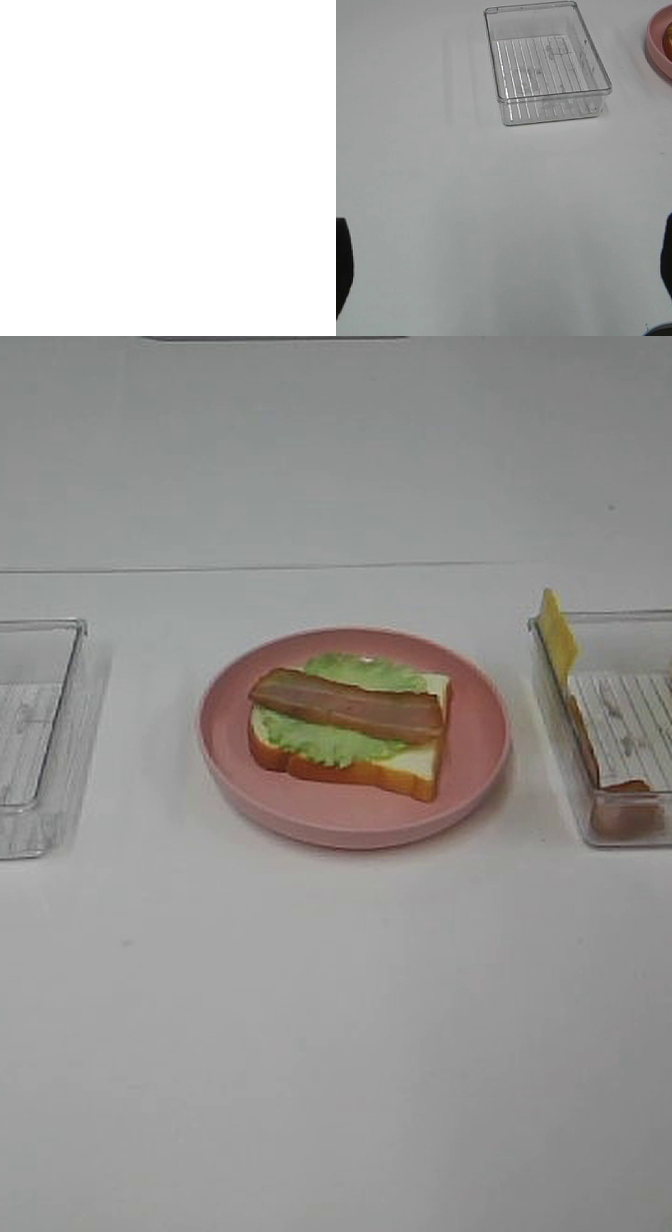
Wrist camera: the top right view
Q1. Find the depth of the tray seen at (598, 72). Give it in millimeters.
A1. 494 mm.

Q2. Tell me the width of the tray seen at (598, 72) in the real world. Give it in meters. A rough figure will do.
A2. 0.15 m.

